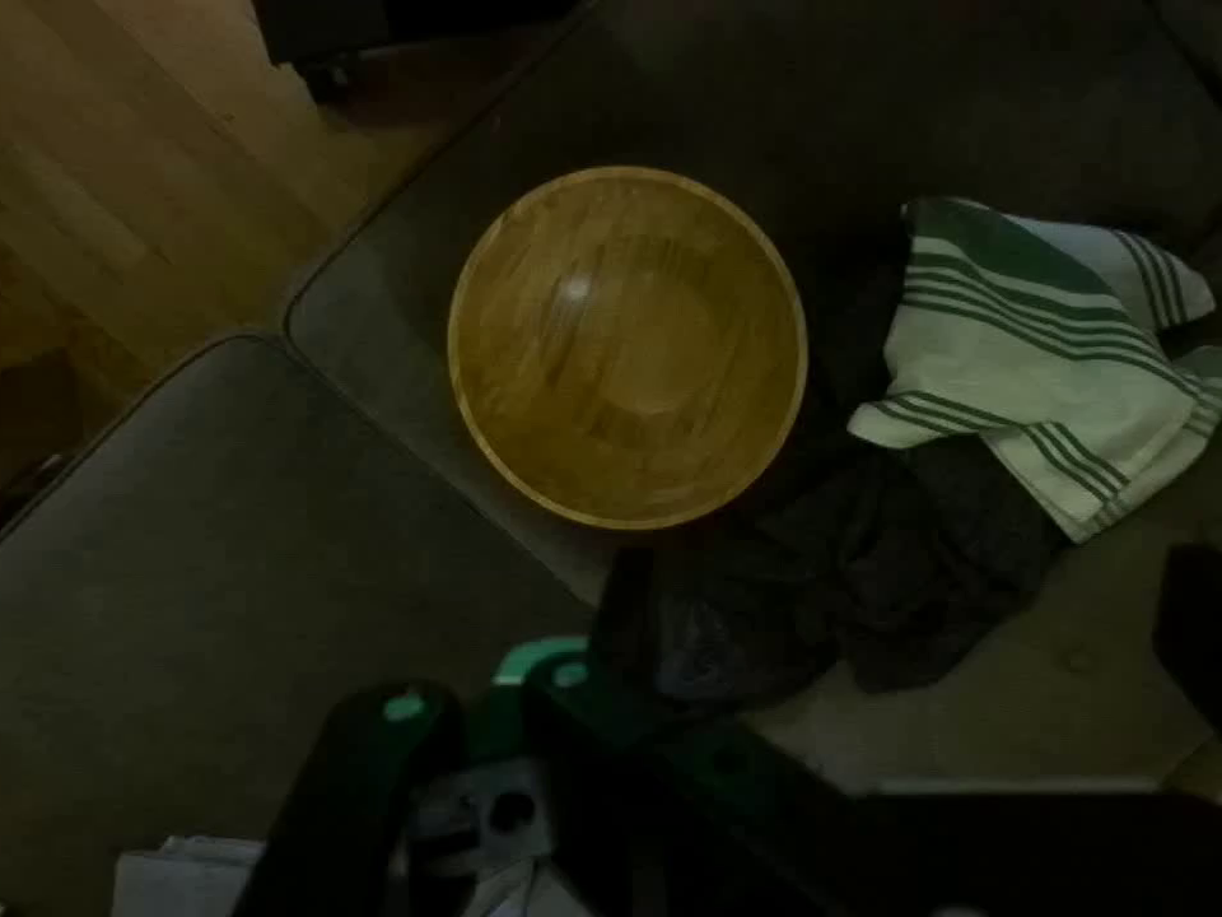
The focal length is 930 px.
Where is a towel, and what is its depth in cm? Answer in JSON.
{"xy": [1031, 367], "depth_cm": 80.4}
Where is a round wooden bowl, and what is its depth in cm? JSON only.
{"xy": [629, 335], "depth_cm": 84.3}
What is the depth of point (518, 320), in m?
0.799
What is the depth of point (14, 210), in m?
1.129
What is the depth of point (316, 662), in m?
0.860
